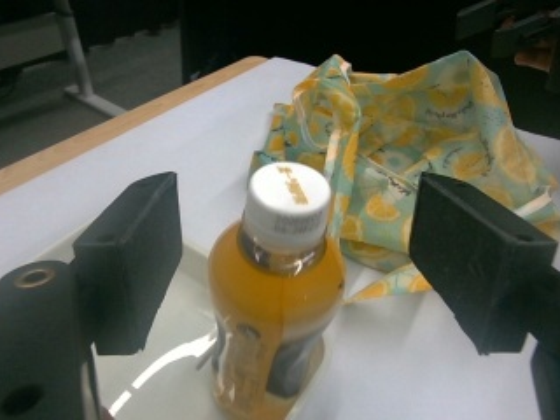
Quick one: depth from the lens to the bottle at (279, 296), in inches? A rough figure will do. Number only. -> 6
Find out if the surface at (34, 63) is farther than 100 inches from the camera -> no
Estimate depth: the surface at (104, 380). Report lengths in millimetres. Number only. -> 240
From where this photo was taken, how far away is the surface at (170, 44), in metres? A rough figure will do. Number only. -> 2.42
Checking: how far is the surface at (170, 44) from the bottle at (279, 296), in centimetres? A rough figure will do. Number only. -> 262
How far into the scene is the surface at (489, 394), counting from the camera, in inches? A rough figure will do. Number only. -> 10
